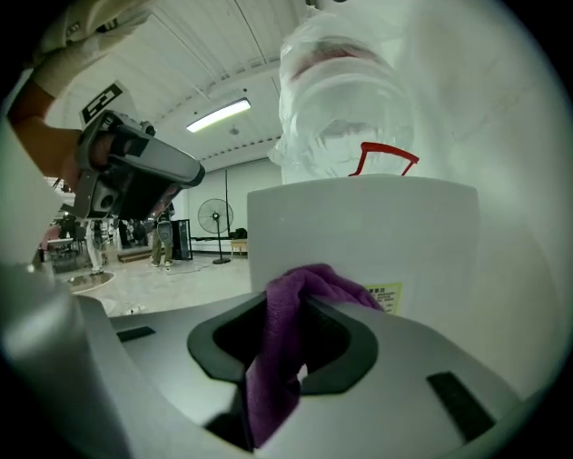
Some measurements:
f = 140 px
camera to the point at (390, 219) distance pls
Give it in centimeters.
~11.0 cm.
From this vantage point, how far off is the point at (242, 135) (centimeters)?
~278.3 cm.
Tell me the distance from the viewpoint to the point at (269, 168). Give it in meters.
~3.413 m.
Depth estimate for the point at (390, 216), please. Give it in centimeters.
~11.0 cm.
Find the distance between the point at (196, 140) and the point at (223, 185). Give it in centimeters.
~147.3 cm.
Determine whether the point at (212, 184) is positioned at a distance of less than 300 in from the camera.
Yes.
